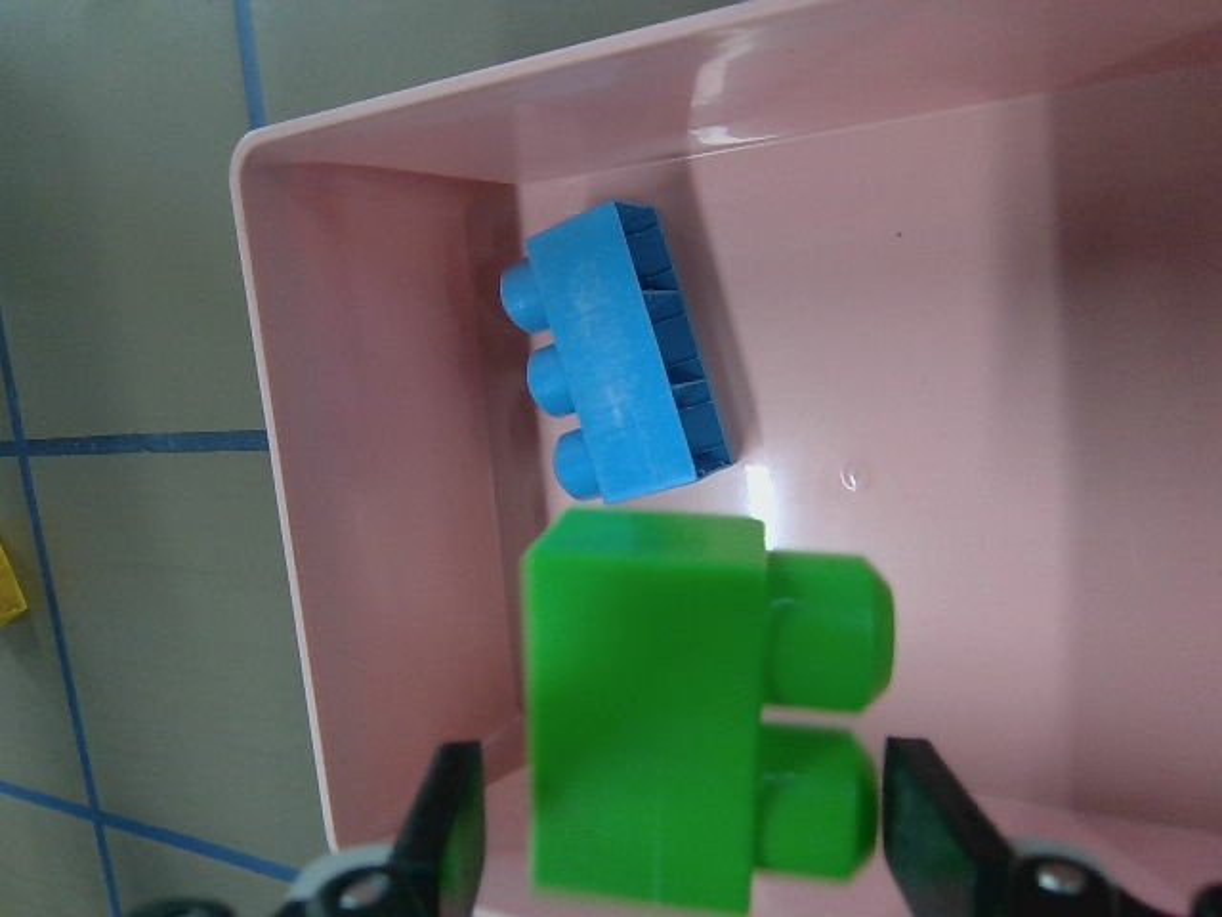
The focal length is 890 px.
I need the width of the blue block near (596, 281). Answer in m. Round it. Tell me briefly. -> It's about 0.06m across.
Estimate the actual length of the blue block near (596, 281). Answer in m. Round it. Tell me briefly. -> It's about 0.09m long.
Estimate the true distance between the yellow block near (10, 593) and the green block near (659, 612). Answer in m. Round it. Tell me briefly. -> Around 0.57m.
